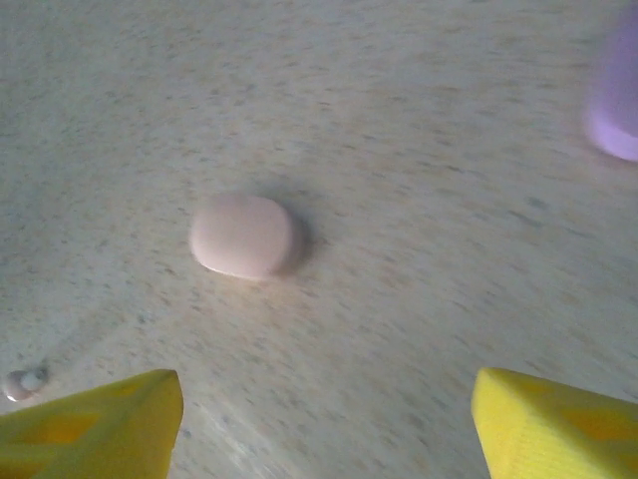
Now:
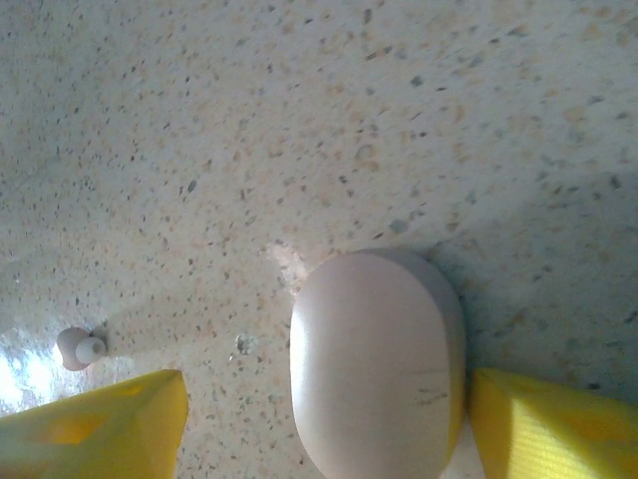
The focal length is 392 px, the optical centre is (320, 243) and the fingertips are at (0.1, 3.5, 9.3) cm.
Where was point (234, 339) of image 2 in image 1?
[137, 317]
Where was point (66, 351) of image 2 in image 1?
[14, 386]
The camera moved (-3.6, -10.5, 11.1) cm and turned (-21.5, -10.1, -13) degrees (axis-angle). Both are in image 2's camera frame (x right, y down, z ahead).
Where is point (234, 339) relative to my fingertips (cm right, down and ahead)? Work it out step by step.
Match in image 1: (137, 317)
Lens distortion: small
Without the rotation = (137, 317) rotated by (21.5, 10.1, 13) degrees = (218, 135)
Parallax in y = 135 − 339 = -204 px
Pixels from centre = 135 − 243 = -108 px
Depth = (focal length × move down − pixels from centre × move ahead) ÷ parallax = (392 × (-10.5) − (-108) × 11.1) ÷ (-204) = (-4116 − (-1198.8)) ÷ (-204) = -2917.2 ÷ (-204) = 14.3 cm
Right of the camera = (x − centre x) × depth ÷ focal length = (234 − 320) × 14.3 ÷ 392 = -3.1 cm
Down from the camera = (y − centre y) × depth ÷ focal length = (339 − 243) × 14.3 ÷ 392 = 3.5 cm
From the fingertips = (right, down, depth) − fingertips = (-3.1, 3.5, 14.3) − (0.1, 3.5, 9.3) = (-3.2, 0.0, 5.0) cm
Between the fingers? no
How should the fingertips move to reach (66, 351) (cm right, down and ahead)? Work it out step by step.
Match in image 1: (14, 386)
Lens distortion: small
Without the rotation = (14, 386) rotated by (21.5, 10.1, 13) degrees = (114, 173)
Parallax in y = 173 − 351 = -178 px
Pixels from centre = 173 − 243 = -70 px
Depth = (focal length × move down − pixels from centre × move ahead) ÷ parallax = (392 × (-10.5) − (-70) × 11.1) ÷ (-178) = (-4116 − (-777)) ÷ (-178) = -3339 ÷ (-178) = 18.8 cm
Right of the camera ≈ -12.4 cm
Down from the camera ≈ 5.3 cm
From the fingertips = (right, down, depth) − fingertips = (-12.4, 5.3, 18.8) − (0.1, 3.5, 9.3) = (-12.5, 1.8, 9.5) cm
Between the fingers? no
